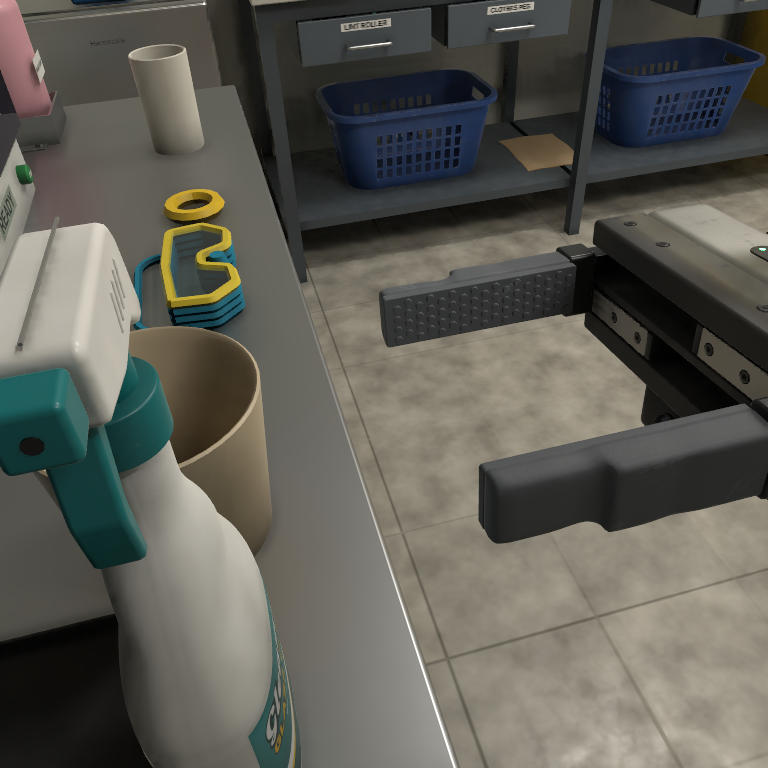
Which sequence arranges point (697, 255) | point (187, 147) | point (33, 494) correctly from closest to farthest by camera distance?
point (697, 255) < point (33, 494) < point (187, 147)

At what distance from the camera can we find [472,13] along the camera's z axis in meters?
1.939

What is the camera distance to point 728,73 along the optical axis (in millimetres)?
2446

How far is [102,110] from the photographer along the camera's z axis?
1090mm

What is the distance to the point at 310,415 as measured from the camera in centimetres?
52.3

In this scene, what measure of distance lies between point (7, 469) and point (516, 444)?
5.363 ft

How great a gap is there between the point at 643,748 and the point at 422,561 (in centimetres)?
52.1

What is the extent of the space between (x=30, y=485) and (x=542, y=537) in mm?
1203

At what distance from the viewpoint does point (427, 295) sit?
0.251 metres

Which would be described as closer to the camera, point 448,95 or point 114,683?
point 114,683

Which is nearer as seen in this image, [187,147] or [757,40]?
[187,147]

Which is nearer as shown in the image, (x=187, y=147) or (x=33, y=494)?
(x=33, y=494)

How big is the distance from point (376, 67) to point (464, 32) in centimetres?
75.5

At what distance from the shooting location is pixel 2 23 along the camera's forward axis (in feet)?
2.945

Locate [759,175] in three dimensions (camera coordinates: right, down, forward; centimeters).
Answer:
(151.8, -84.3, 281.2)

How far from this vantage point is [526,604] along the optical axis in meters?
1.377

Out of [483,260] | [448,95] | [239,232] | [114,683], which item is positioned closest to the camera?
[114,683]

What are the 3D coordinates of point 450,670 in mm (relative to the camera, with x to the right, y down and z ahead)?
(122, 527, 1280)

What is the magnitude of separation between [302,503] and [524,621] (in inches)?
40.29

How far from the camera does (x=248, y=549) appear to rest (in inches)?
11.63

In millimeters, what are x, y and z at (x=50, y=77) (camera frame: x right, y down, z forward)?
(-891, -819, 1859)

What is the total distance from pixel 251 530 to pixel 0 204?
0.523 m

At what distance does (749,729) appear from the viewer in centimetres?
117.7
